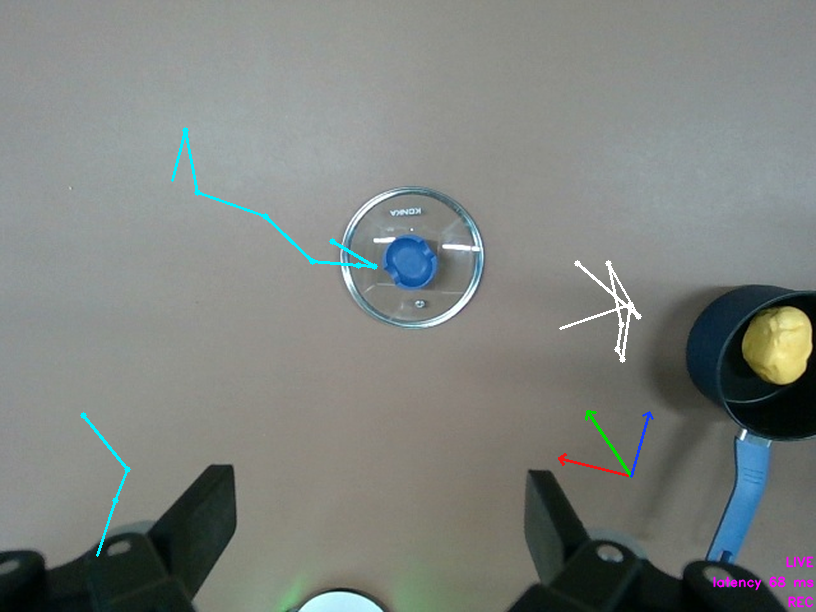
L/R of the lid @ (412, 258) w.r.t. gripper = right
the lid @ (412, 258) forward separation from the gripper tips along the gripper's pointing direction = 16 inches
